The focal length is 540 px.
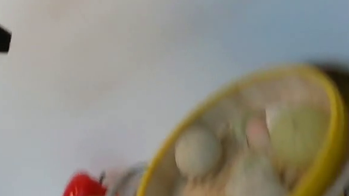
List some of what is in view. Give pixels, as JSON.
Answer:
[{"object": "steamer", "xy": [241, 165]}]

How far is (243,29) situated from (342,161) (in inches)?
9.30

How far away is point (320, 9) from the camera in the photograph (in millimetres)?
585

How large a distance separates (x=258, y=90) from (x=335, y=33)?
0.112 meters

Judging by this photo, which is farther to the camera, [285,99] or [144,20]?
[144,20]

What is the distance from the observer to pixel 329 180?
16.34 inches

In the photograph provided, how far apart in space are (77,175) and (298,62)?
13.99 inches

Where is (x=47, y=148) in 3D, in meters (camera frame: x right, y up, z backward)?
(-0.190, -0.075, -0.800)

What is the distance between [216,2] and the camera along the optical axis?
60.9cm

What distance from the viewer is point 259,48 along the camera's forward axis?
626 millimetres

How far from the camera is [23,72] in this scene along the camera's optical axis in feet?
2.399

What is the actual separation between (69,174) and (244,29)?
367 millimetres

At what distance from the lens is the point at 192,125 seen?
0.586 meters

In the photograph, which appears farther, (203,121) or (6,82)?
(6,82)

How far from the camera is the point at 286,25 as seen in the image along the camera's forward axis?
23.78 inches

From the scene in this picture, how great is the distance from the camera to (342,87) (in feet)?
1.673

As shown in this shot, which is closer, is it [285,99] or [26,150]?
[285,99]

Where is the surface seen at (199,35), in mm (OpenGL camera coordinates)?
(28, 72, -636)
